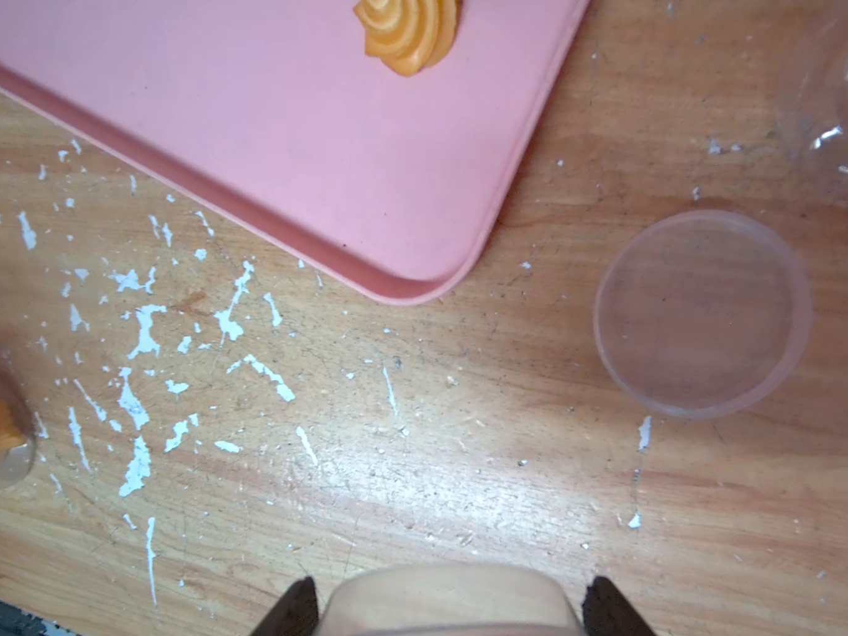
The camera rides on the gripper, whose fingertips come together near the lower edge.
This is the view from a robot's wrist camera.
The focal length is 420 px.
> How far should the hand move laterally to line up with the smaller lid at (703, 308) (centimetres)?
right by 8.5 cm
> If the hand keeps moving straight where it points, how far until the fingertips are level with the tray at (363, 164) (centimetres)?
12.6 cm
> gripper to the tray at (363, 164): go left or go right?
left
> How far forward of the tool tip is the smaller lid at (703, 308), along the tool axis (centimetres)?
7.5 cm
